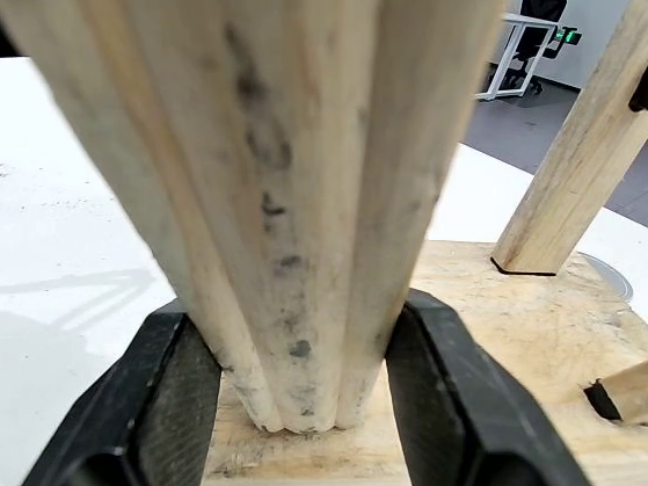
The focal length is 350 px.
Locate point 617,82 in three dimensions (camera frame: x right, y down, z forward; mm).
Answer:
(129, -70, 168)

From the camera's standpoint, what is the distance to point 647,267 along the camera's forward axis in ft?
0.780

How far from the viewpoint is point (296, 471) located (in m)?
0.100

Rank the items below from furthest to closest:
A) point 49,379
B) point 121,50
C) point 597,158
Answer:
point 597,158 → point 49,379 → point 121,50

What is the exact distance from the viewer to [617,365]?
0.165 meters

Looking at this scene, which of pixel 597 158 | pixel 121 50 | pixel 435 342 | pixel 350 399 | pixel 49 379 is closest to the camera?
pixel 121 50

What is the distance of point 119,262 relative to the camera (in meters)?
0.189

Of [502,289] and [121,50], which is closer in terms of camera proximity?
[121,50]

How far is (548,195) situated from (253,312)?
18.4 cm

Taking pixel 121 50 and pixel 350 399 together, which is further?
pixel 350 399

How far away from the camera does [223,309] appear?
0.063 meters

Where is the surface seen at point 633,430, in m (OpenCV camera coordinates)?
(0.119, 0.072, 0.134)

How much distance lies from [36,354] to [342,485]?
0.137m

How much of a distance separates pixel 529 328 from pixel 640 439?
2.26 inches

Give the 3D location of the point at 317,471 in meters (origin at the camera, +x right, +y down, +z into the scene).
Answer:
(-0.002, 0.069, 0.101)

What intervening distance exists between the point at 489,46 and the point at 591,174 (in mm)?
183

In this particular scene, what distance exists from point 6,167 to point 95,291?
0.167m

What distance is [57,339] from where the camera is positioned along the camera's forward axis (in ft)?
0.485

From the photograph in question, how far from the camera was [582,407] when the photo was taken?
0.138 metres

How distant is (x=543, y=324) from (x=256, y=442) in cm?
15.3

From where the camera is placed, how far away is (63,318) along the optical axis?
157mm

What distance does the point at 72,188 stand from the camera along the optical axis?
9.50 inches

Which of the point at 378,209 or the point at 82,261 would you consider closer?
the point at 378,209
